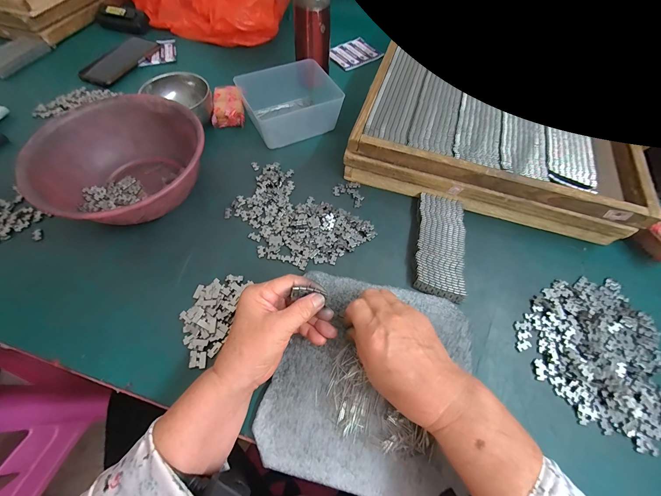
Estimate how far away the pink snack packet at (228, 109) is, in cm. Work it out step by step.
Edge pixels: (228, 85), (228, 127)
True span ≈ 7.6 cm
Span in pixels = 127 - 85 = 42 px
Focal length ≈ 280 px
Depth = focal length × true span / span in pixels = 280 × 7.6 / 42 = 50.7 cm
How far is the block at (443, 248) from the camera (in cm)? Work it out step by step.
Edge pixels: (445, 198), (439, 296)
True span ≈ 13.8 cm
Span in pixels = √((445 - 439)² + (296 - 198)²) = 98 px
Depth = focal length × true span / span in pixels = 280 × 13.8 / 98 = 39.4 cm
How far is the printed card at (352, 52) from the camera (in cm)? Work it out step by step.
Edge pixels: (329, 51), (383, 55)
True span ≈ 12.4 cm
Span in pixels = √((383 - 329)² + (55 - 51)²) = 54 px
Depth = focal length × true span / span in pixels = 280 × 12.4 / 54 = 64.3 cm
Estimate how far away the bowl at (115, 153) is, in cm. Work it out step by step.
Edge pixels: (16, 159), (200, 159)
True span ≈ 25.9 cm
Span in pixels = 200 - 16 = 184 px
Depth = focal length × true span / span in pixels = 280 × 25.9 / 184 = 39.4 cm
